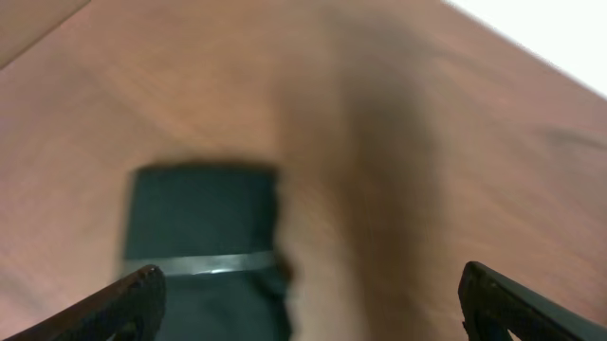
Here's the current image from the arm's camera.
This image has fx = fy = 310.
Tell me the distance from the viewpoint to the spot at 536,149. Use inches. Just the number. 13.5
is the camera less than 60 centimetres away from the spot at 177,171 Yes
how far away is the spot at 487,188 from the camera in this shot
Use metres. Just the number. 0.324
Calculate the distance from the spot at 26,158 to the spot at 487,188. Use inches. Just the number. 18.1
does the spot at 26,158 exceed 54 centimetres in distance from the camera No
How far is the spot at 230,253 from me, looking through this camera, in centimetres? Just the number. 23.8
